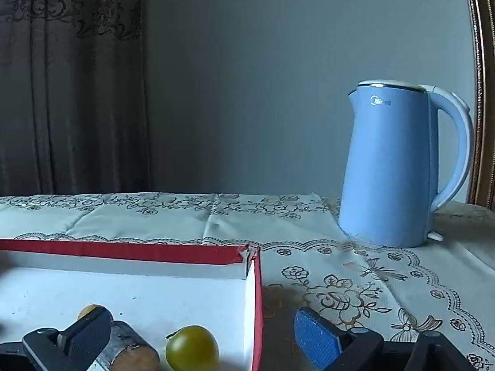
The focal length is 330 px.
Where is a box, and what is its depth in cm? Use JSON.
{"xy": [160, 288], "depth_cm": 31.8}
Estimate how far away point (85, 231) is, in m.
0.48
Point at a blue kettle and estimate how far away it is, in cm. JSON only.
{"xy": [391, 198], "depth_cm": 39.9}
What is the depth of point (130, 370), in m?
0.19
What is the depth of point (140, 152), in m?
1.38
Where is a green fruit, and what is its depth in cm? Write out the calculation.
Location: (192, 348)
Edge pixels: (165, 352), (218, 352)
Span in the image = 218 − 165 = 53 px
Real span ≈ 3.4 cm
Depth = focal length × real span ÷ span in the image = 330 × 3.4 ÷ 53 = 21.2 cm
